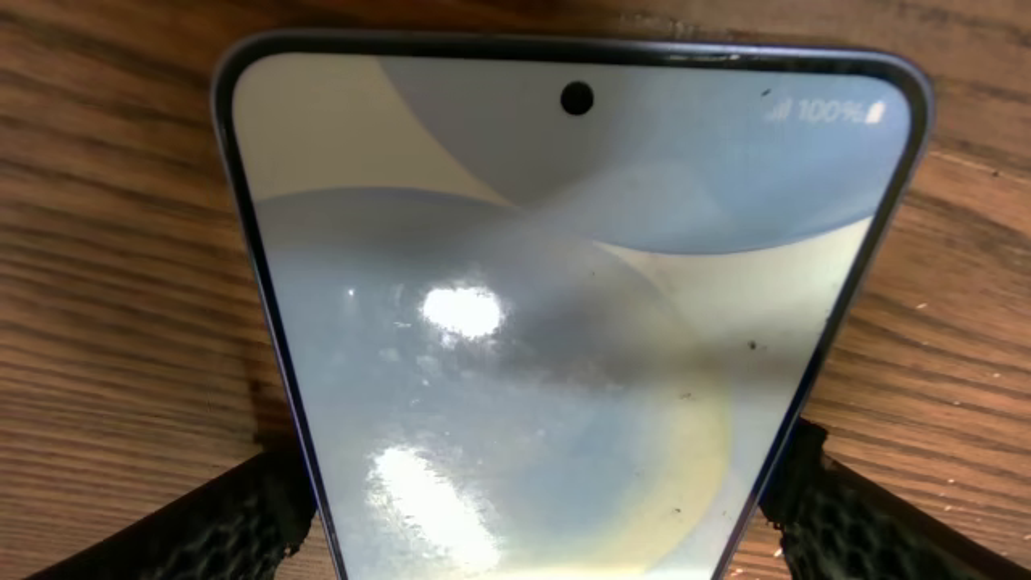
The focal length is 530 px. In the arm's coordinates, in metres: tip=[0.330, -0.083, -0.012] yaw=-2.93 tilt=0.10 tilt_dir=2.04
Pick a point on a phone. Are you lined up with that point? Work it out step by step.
Phone: pixel (564, 219)
Going straight down, the gripper lands at: (511, 477)
Offset right in the picture ≈ 0.005 m
Offset up in the picture ≈ 0.054 m
Picture right, in the arm's axes = (cos(yaw), sin(yaw)) = (cos(-2.93), sin(-2.93)) = (-0.978, -0.210)
Picture up, in the arm's axes = (-sin(yaw), cos(yaw)) = (0.210, -0.978)
Move = offset right × picture right + offset up × picture up = 0.005 × (-0.978, -0.210) + 0.054 × (0.210, -0.978) = (0.006, -0.054) m
Target = tip + move = (0.330, -0.083) + (0.006, -0.054) = (0.336, -0.137) m
Distance to move = √(0.006² + (-0.054)²) = 0.054 m
Lined up (within 0.02 m)? 0.054 ≥ 0.02, so no
